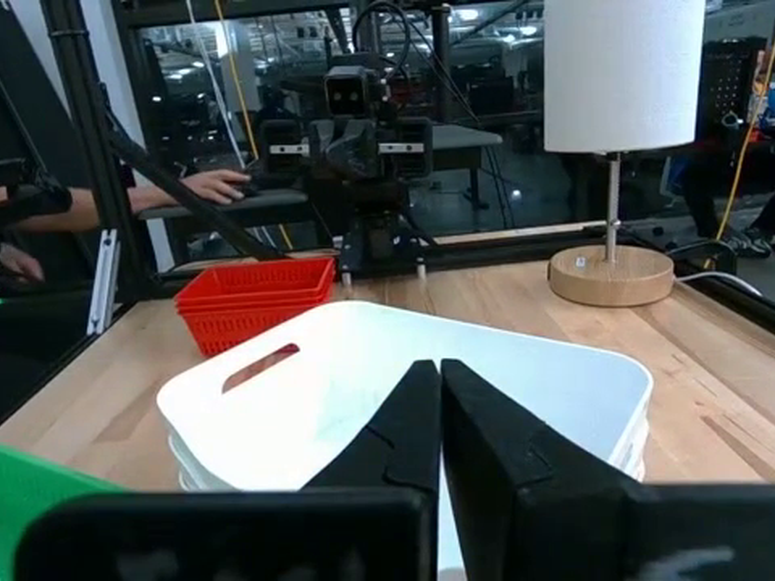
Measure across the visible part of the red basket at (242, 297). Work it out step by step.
Actual span ≈ 16.9 cm
Opposite edges: (187, 324), (324, 258)
Span in the image = sqrt((324 - 187)^2 + (324 - 258)^2) = 152 px
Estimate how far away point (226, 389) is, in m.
0.299
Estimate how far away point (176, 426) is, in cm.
22.9
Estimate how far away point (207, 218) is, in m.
0.744
